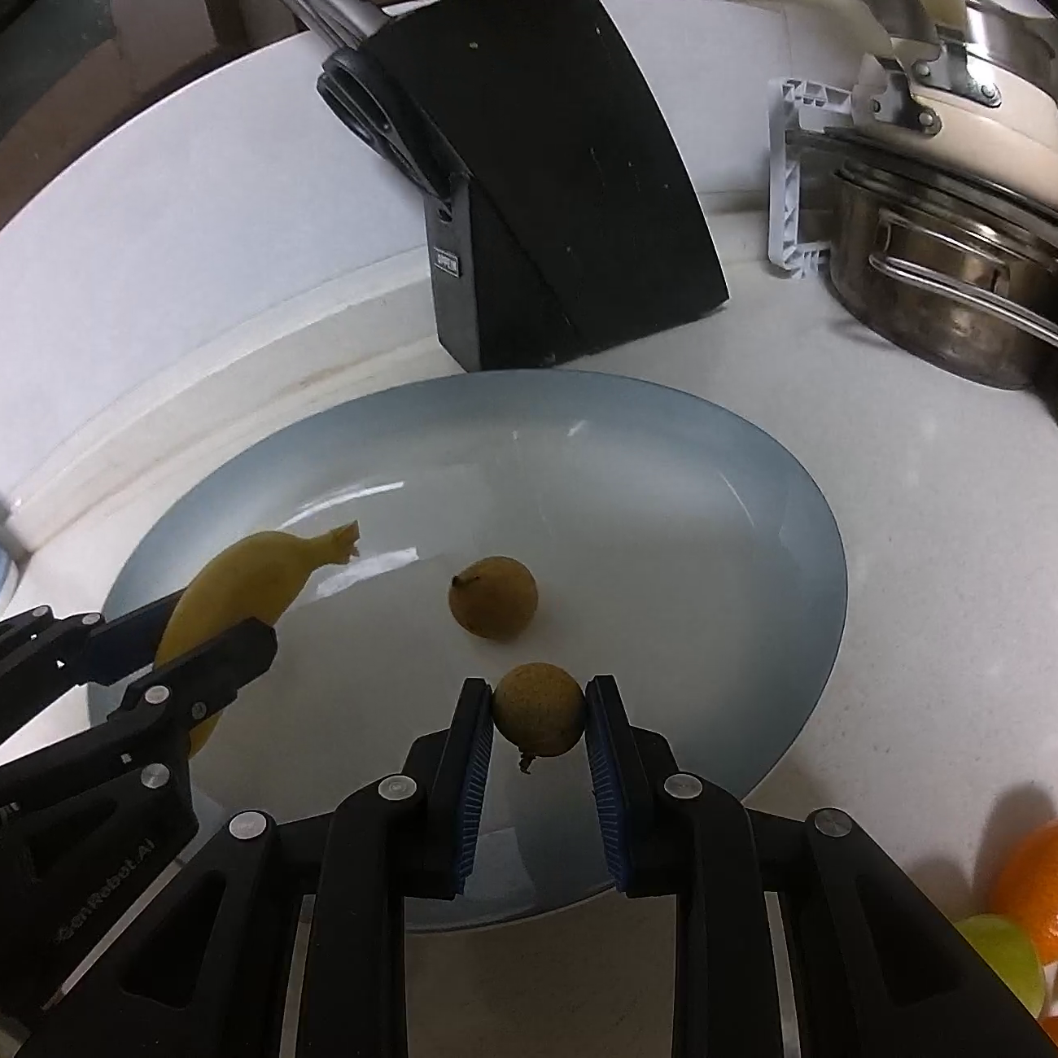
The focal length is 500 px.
(1) Distance of the black knife block at <568, 237> from the lens (cm)?
Solution: approximately 21 centimetres
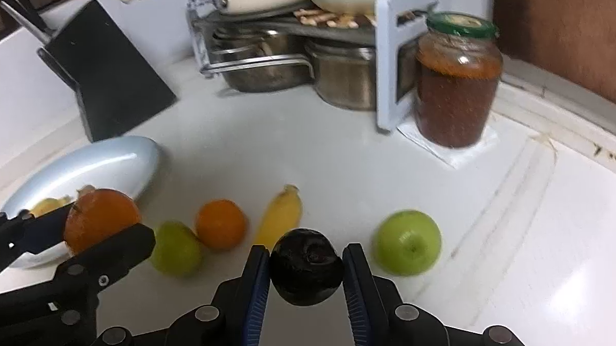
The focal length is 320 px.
(2) Distance of the dark round fruit at <304, 265> from the lens (cm)?
Solution: approximately 11 centimetres
